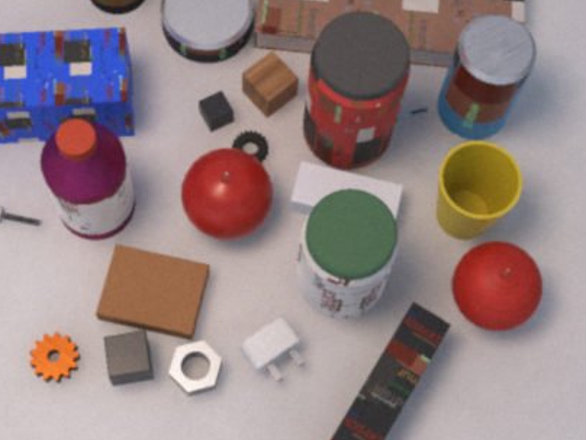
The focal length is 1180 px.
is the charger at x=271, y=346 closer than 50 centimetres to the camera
no
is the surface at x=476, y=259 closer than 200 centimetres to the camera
yes
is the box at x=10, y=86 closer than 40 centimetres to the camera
no
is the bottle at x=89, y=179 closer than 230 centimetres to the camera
yes
